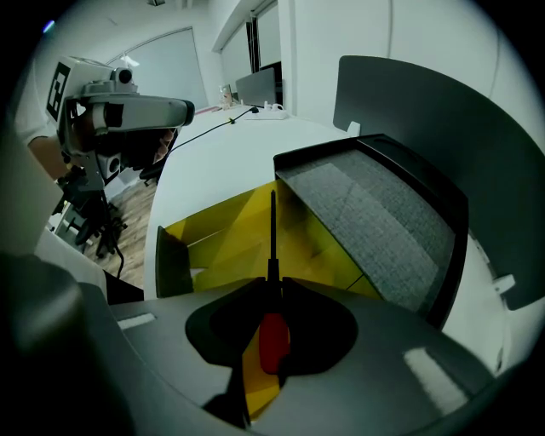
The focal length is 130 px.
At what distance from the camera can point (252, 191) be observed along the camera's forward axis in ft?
0.494

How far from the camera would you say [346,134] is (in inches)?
13.80

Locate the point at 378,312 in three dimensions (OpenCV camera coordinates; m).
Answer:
(0.045, 0.042, 0.038)

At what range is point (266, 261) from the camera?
0.462ft

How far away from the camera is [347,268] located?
12.5 centimetres

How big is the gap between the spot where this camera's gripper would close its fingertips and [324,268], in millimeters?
66

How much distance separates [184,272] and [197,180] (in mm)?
200

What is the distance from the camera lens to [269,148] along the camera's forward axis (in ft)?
1.023

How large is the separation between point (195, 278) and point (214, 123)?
0.785 meters

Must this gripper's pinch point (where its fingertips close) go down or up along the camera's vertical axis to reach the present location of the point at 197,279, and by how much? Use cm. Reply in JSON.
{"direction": "down", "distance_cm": 2.4}

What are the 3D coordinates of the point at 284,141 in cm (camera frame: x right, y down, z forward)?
(3.1, -20.8, 33.4)

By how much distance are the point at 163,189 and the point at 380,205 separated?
1.332ft

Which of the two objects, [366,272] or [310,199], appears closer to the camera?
[366,272]

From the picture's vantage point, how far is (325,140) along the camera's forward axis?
0.328 metres

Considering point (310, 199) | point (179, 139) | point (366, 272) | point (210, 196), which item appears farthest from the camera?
point (179, 139)

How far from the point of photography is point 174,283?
99 mm

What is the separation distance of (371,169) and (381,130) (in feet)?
0.801

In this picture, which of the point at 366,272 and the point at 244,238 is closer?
the point at 366,272

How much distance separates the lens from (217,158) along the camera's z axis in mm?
305

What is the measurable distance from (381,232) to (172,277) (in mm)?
197

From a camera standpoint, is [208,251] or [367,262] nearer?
[367,262]

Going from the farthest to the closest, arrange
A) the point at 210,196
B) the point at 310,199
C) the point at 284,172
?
the point at 210,196
the point at 284,172
the point at 310,199

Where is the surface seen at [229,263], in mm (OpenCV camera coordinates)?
(-52, 57, 142)

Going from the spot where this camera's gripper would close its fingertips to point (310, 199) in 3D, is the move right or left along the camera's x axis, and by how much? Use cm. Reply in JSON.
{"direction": "right", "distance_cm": 4.1}

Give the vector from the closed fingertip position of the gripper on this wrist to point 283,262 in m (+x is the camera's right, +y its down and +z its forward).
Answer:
(0.018, 0.000, 0.032)

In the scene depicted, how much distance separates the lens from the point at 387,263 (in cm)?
7.4

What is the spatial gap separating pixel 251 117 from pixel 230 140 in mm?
286
